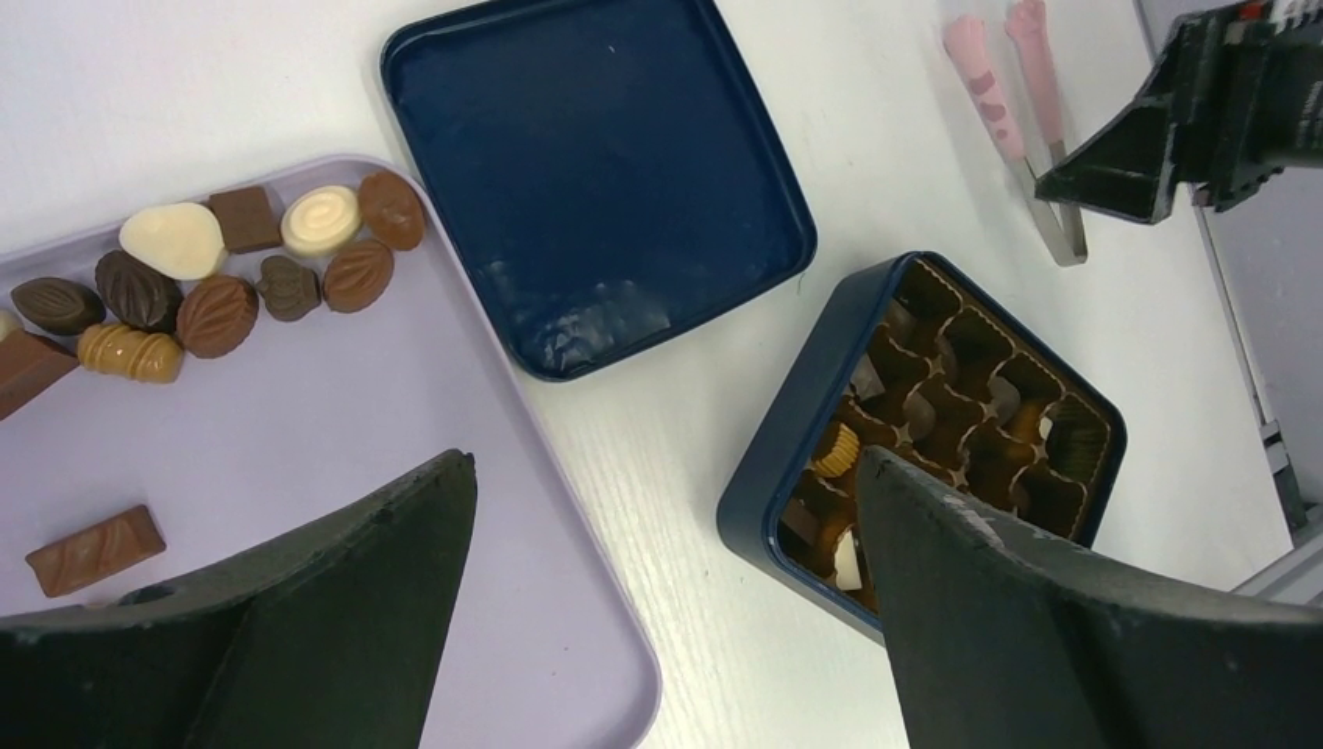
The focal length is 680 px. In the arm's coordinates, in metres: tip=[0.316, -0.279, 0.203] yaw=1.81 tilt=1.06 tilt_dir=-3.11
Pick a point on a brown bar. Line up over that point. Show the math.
Brown bar: at (108, 546)
Spot straight below the gripper: (531, 466)
Gap right in the picture ≈ -0.161 m
Gap up in the picture ≈ -0.030 m
Picture right, in the arm's axes = (cos(yaw), sin(yaw)) = (cos(1.81), sin(1.81)) = (-0.237, 0.972)
Picture up, in the arm's axes = (-sin(yaw), cos(yaw)) = (-0.972, -0.237)
Move = gap right × picture right + gap up × picture up = -0.161 × (-0.237, 0.972) + (-0.030) × (-0.972, -0.237) = (0.067, -0.149) m
Goal = tip + move = (0.316, -0.279) + (0.067, -0.149) = (0.383, -0.428) m
Length of the move = √(0.067² + (-0.149)²) = 0.163 m
Already lined up (within 0.02 m)? 0.163 ≥ 0.02, so no
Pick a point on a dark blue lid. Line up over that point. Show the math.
Dark blue lid: at (599, 155)
Spot straight below the gripper: (531, 466)
Gap right in the picture ≈ 0.031 m
Gap up in the picture ≈ 0.160 m
Picture right, in the arm's axes = (cos(yaw), sin(yaw)) = (cos(1.81), sin(1.81)) = (-0.237, 0.972)
Picture up, in the arm's axes = (-sin(yaw), cos(yaw)) = (-0.972, -0.237)
Move = gap right × picture right + gap up × picture up = 0.031 × (-0.237, 0.972) + 0.160 × (-0.972, -0.237) = (-0.163, -0.008) m
Goal = tip + move = (0.316, -0.279) + (-0.163, -0.008) = (0.153, -0.287) m
Length of the move = √((-0.163)² + (-0.008)²) = 0.163 m
Already lined up (within 0.02 m)? 0.163 ≥ 0.02, so no
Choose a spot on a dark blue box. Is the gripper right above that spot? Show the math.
Dark blue box: at (1035, 456)
Spot straight below the gripper: (531, 466)
Gap right in the picture ≈ 0.273 m
Gap up in the picture ≈ 0.004 m
Picture right, in the arm's axes = (cos(yaw), sin(yaw)) = (cos(1.81), sin(1.81)) = (-0.237, 0.972)
Picture up, in the arm's axes = (-sin(yaw), cos(yaw)) = (-0.972, -0.237)
Move = gap right × picture right + gap up × picture up = 0.273 × (-0.237, 0.972) + 0.004 × (-0.972, -0.237) = (-0.069, 0.264) m
Goal = tip + move = (0.316, -0.279) + (-0.069, 0.264) = (0.247, -0.015) m
Length of the move = √((-0.069)² + 0.264²) = 0.273 m
Lined up (within 0.02 m)? 0.273 ≥ 0.02, so no
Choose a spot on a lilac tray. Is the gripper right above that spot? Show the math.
Lilac tray: at (290, 422)
Spot straight below the gripper: (531, 466)
Gap right in the picture ≈ -0.103 m
Gap up in the picture ≈ 0.019 m
Picture right, in the arm's axes = (cos(yaw), sin(yaw)) = (cos(1.81), sin(1.81)) = (-0.237, 0.972)
Picture up, in the arm's axes = (-sin(yaw), cos(yaw)) = (-0.972, -0.237)
Move = gap right × picture right + gap up × picture up = -0.103 × (-0.237, 0.972) + 0.019 × (-0.972, -0.237) = (0.006, -0.105) m
Goal = tip + move = (0.316, -0.279) + (0.006, -0.105) = (0.322, -0.384) m
Length of the move = √(0.006² + (-0.105)²) = 0.105 m
Lined up (within 0.02 m)? 0.105 ≥ 0.02, so no
